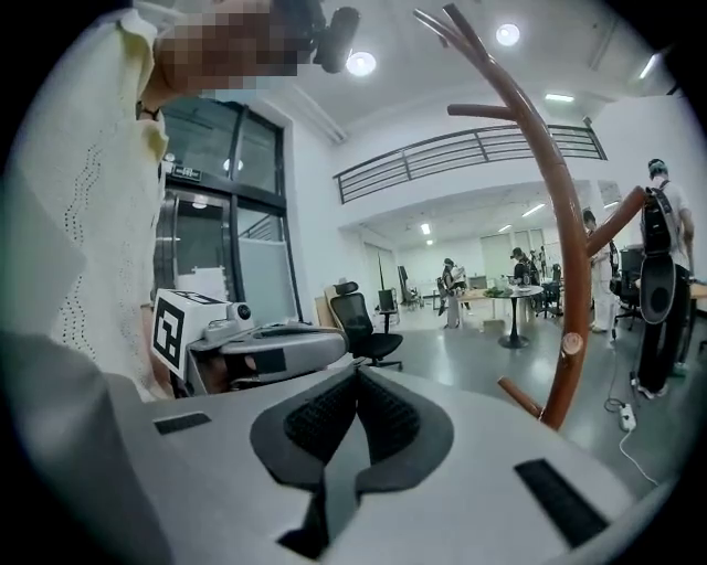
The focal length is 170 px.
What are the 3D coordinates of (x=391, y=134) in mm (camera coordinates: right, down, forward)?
(870, -3791, 3291)

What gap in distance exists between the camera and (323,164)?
3.60 meters

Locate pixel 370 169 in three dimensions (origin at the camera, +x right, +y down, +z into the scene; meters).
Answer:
(0.334, -2.822, 3.585)

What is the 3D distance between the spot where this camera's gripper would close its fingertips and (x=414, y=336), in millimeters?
3916

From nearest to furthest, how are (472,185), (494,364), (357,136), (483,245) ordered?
1. (494,364)
2. (472,185)
3. (357,136)
4. (483,245)

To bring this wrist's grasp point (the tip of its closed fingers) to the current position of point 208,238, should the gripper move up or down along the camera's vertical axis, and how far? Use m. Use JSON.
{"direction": "up", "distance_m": 0.655}

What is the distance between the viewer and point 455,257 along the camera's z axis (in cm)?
695.2

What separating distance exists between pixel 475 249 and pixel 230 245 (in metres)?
8.67

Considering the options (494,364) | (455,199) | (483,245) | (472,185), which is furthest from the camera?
(483,245)

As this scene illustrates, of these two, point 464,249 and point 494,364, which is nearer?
point 494,364

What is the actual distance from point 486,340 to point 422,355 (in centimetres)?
124.2

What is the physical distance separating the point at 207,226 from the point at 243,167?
1.40 metres

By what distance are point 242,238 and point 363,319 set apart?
2.19m

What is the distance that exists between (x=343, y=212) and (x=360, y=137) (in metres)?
2.27

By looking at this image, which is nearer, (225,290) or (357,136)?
(225,290)

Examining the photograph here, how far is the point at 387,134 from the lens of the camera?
334.3 cm

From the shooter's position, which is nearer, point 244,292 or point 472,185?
point 244,292

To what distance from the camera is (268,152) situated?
271.0cm

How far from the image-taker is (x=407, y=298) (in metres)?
6.96

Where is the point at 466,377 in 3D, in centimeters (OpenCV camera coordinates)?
(132.1, 112.7, 163.5)

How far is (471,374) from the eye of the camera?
65.64 inches

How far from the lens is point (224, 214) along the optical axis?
1.92m

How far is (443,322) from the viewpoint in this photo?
4214mm

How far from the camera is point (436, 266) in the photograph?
697.6 centimetres

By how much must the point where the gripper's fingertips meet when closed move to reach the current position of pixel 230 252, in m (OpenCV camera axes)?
(-1.771, -0.509, 1.879)

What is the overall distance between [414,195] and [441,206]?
0.85 metres

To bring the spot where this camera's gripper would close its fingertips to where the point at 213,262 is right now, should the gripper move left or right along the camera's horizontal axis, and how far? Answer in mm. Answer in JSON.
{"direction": "left", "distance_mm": 1870}
